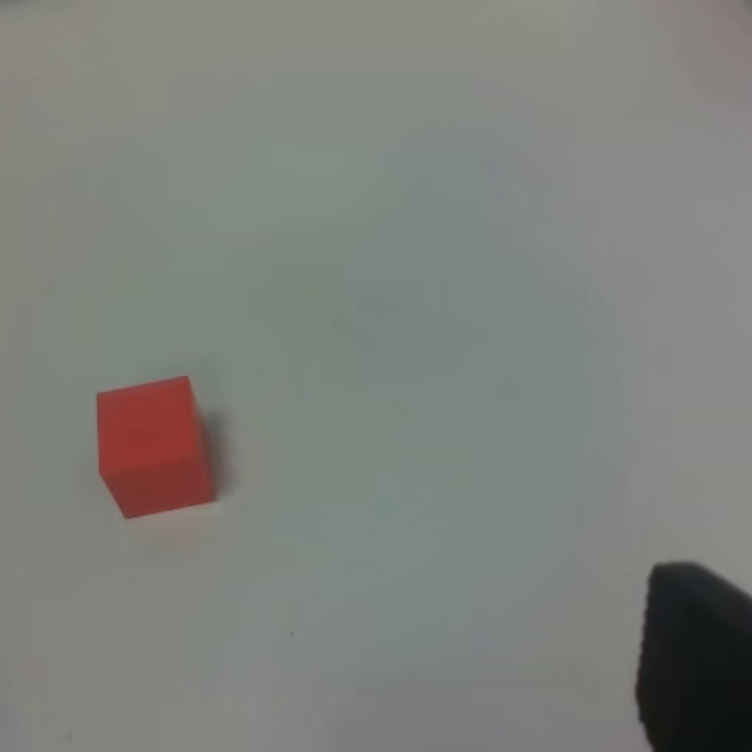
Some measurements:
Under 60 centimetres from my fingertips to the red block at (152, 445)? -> yep
